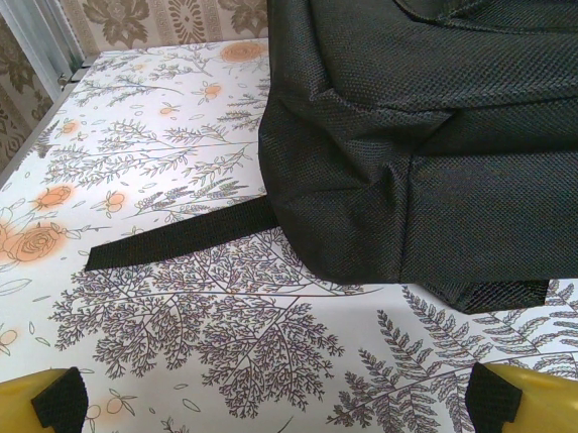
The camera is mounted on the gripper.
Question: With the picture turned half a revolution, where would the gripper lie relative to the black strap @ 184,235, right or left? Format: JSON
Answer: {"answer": "left"}

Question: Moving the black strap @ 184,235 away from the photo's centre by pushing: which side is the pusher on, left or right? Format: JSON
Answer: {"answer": "right"}

